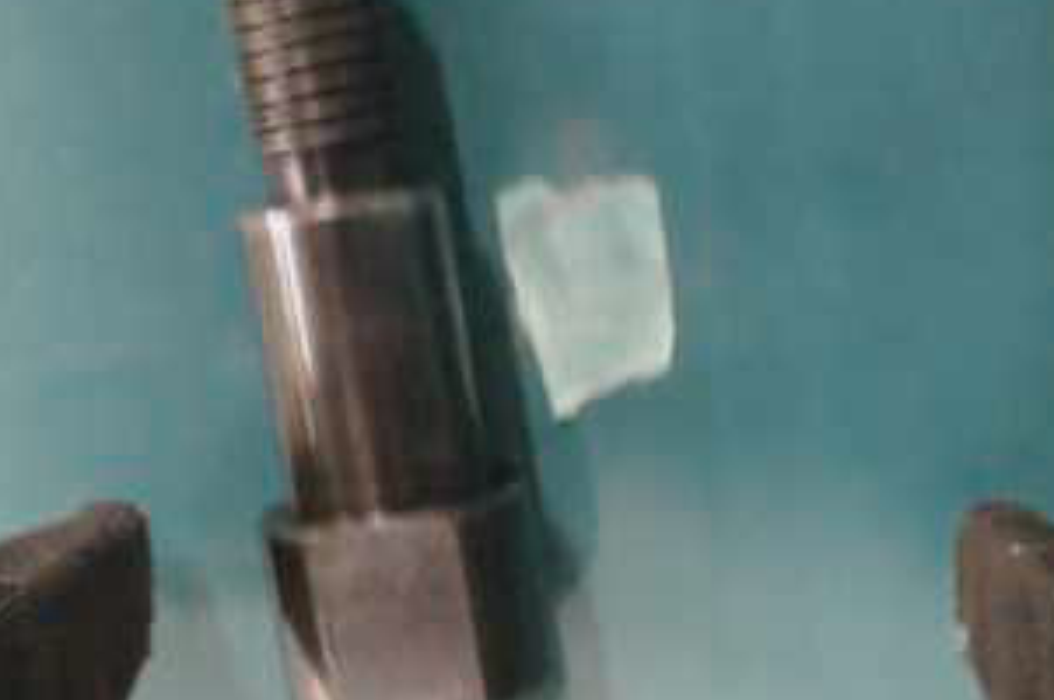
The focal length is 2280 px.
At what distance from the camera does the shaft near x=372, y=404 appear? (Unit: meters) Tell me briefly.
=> Looks like 0.144 m.
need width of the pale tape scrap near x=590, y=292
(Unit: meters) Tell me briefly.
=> Approximately 0.011 m.
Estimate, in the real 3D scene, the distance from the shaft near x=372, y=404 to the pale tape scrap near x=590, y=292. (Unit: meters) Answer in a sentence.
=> They're about 0.018 m apart.
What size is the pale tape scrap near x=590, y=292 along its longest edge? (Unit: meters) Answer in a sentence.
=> I make the pale tape scrap near x=590, y=292 about 0.015 m.
